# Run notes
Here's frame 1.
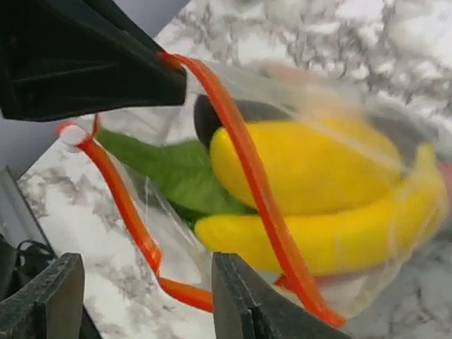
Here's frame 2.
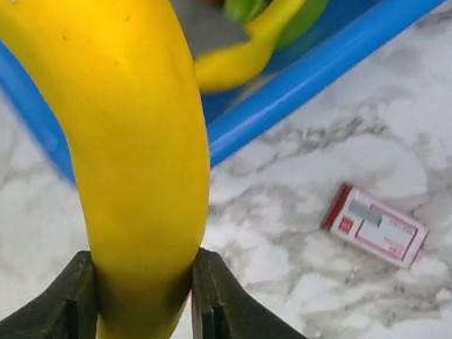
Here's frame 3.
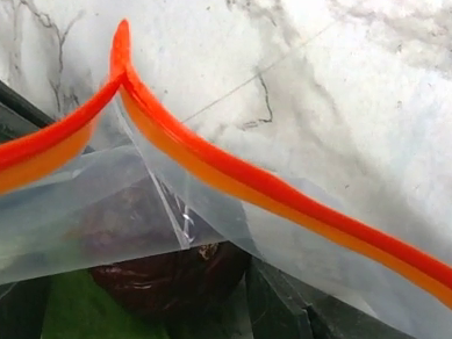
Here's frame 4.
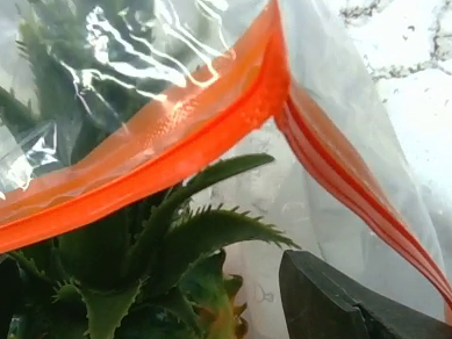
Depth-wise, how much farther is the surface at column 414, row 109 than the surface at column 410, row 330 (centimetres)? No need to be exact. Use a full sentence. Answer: Relative to the camera, the surface at column 414, row 109 is deeper than the surface at column 410, row 330 by 12 centimetres.
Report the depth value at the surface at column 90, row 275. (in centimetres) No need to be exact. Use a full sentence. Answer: The camera is separated from the surface at column 90, row 275 by 13 centimetres.
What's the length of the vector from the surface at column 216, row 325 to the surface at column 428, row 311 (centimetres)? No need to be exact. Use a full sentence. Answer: Measured in 3D, the distance from the surface at column 216, row 325 to the surface at column 428, row 311 is 9 centimetres.
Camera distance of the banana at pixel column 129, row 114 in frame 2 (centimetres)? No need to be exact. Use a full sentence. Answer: Seen from the camera, the banana at pixel column 129, row 114 in frame 2 lies at a depth of 10 centimetres.
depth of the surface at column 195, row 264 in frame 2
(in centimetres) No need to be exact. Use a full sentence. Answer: The surface at column 195, row 264 in frame 2 is at a depth of 13 centimetres.
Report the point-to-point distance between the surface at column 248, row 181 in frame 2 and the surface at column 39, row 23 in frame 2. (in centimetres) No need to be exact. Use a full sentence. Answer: The distance separating the surface at column 248, row 181 in frame 2 and the surface at column 39, row 23 in frame 2 is roughly 28 centimetres.
